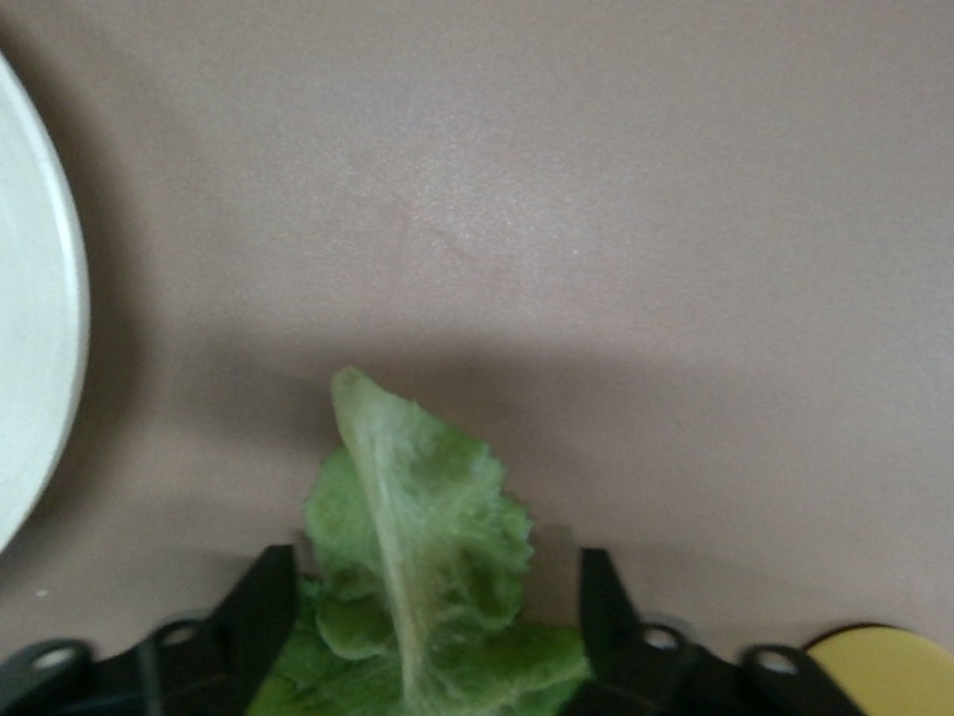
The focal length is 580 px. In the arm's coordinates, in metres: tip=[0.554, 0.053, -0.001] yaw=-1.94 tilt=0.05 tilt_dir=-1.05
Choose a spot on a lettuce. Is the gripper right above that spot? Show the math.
Lettuce: pixel (418, 552)
Going straight down, the gripper lands at: (442, 570)
Offset right in the image ~ -0.006 m
Offset up in the image ~ 0.013 m
Image right, in the arm's axes = (cos(yaw), sin(yaw)) = (cos(-1.94), sin(-1.94)) = (-0.361, -0.933)
Image up, in the arm's axes = (-sin(yaw), cos(yaw)) = (0.933, -0.361)
Move = offset right * image right + offset up * image up = -0.006 * (-0.361, -0.933) + 0.013 * (0.933, -0.361) = (0.014, 0.001) m
Goal = tip + move = (0.554, 0.053) + (0.014, 0.001) = (0.568, 0.054) m
Length of the move = sqrt(0.014**2 + 0.001**2) = 0.014 m
Lined up (within 0.02 m)? 0.014 < 0.02, so yes
